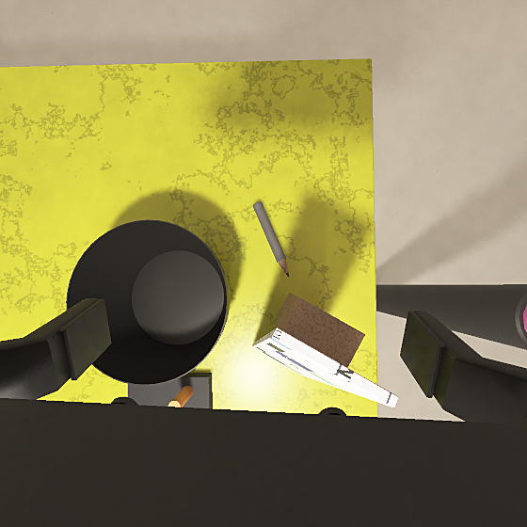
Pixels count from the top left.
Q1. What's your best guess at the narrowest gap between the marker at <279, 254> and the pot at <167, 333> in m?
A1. 0.074

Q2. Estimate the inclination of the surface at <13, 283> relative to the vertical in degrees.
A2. 90

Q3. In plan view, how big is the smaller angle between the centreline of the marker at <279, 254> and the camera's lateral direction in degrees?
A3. 67

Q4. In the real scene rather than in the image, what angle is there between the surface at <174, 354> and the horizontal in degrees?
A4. 74

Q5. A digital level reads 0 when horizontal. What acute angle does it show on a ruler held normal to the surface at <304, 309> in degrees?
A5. 90

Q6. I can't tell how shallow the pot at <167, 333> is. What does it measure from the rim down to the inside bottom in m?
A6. 0.100

